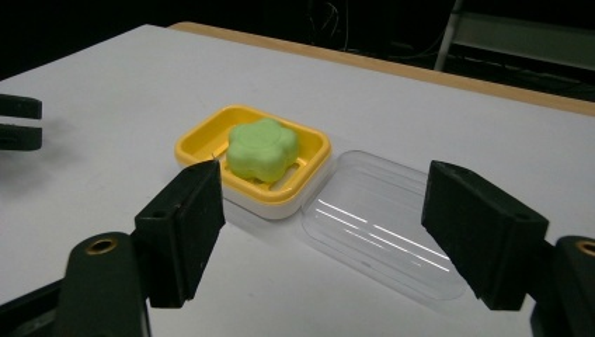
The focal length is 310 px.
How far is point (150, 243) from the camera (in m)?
0.07
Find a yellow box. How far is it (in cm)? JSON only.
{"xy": [309, 174], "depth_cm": 24.9}
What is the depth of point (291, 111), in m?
0.37
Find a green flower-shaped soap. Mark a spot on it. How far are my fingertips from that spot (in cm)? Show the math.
Where the fingertips would meet: pixel (321, 186), depth ~ 11.2 cm
Green flower-shaped soap: pixel (263, 149), depth ~ 25.5 cm
Ahead = object depth - fingertip depth = 25.5 - 11.2 = 14.3 cm
Right of the fingertips ~ -3.7 cm
Down from the fingertips ~ -2.2 cm
Straight-line distance = sqrt(ahead**2 + right**2 + down**2) = sqrt(14.3**2 + (-3.7)**2 + (-2.2)**2) = 14.9 cm
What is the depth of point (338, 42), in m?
1.85
